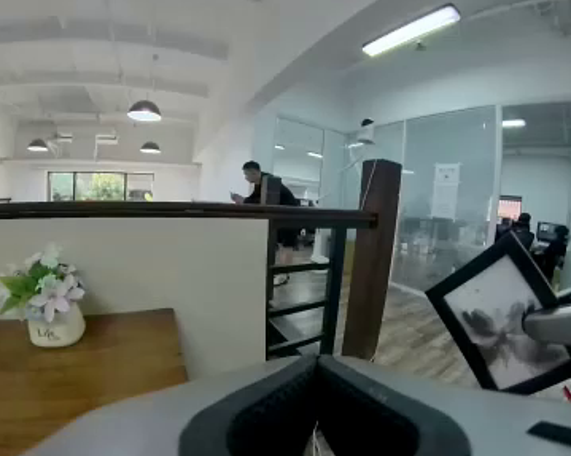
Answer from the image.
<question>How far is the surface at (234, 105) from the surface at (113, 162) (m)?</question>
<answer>~3.53 meters</answer>
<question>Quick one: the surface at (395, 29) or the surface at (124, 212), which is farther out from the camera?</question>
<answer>The surface at (395, 29)</answer>
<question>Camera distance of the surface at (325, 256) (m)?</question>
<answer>~1.02 meters</answer>
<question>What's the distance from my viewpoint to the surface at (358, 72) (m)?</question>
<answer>~3.54 meters</answer>
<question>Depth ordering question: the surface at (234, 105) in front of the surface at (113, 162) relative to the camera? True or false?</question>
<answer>True</answer>
